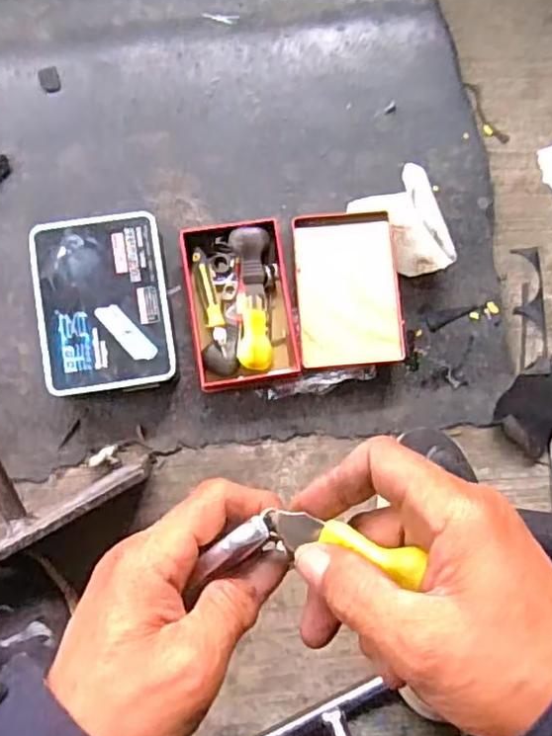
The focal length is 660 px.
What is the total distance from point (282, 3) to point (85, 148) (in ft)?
0.812

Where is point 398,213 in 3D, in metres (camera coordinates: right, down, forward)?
(0.119, -0.150, 0.642)

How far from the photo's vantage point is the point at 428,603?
0.745ft

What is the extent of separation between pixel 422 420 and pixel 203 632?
43.5 centimetres

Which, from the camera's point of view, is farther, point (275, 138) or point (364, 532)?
point (275, 138)

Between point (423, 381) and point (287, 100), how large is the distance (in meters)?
0.313

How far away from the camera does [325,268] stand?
648 mm

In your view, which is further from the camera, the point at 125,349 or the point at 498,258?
the point at 498,258

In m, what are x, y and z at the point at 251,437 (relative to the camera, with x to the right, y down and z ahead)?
(-0.023, 0.068, 0.640)

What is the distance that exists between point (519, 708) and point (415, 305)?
0.479 meters

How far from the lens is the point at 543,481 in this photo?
0.645 metres

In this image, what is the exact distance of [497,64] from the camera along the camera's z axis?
2.224 ft

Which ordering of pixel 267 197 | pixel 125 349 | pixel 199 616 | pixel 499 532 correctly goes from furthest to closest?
pixel 267 197 → pixel 125 349 → pixel 199 616 → pixel 499 532

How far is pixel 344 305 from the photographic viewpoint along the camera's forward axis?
0.644m

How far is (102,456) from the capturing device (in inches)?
24.29

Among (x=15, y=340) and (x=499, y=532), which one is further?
(x=15, y=340)

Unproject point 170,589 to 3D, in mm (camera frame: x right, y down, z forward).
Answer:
(-42, 90, 266)

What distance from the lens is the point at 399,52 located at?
67.2 cm

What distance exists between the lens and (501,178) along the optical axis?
67.3 cm

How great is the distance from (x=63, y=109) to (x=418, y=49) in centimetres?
36.0

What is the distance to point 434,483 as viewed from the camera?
0.798 ft

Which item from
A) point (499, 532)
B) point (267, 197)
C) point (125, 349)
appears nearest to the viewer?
point (499, 532)
